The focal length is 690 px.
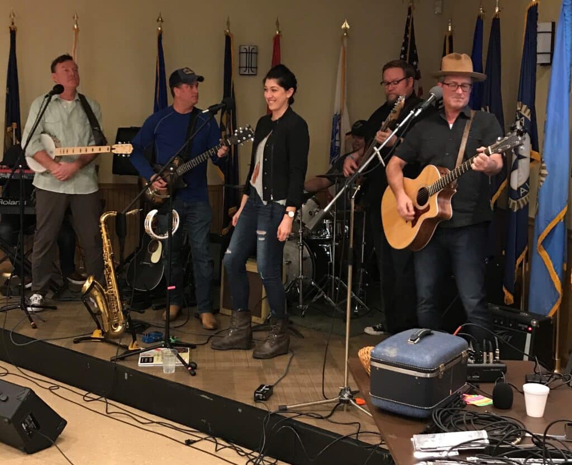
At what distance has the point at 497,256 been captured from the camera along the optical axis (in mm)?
4355

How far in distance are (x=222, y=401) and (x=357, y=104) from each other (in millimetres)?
4237

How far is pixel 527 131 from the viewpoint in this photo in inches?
159

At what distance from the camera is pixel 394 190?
357 centimetres

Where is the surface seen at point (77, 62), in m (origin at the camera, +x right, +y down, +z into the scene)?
(-1.94, -1.58, 6.41)

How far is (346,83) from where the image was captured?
6.82 metres

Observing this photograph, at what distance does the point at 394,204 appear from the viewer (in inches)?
144

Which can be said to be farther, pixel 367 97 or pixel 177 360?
pixel 367 97

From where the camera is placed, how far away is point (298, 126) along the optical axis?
372 centimetres

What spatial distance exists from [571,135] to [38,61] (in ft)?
15.5

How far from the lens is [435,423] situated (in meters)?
1.93

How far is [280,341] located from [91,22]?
13.0 ft

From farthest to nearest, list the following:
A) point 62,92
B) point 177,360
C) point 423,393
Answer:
1. point 62,92
2. point 177,360
3. point 423,393

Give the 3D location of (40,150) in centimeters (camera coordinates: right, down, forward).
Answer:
(-170, -57, 479)

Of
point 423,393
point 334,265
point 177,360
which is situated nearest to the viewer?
point 423,393

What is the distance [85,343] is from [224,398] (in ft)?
4.08

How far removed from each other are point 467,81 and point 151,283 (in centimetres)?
274

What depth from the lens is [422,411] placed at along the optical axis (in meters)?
1.97

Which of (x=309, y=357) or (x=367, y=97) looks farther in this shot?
(x=367, y=97)

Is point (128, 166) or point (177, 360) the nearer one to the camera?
point (177, 360)

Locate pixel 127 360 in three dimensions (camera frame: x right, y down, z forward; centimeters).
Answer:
(-89, 72, 388)

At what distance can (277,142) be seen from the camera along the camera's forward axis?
12.3 ft

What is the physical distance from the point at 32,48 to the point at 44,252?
2411 millimetres
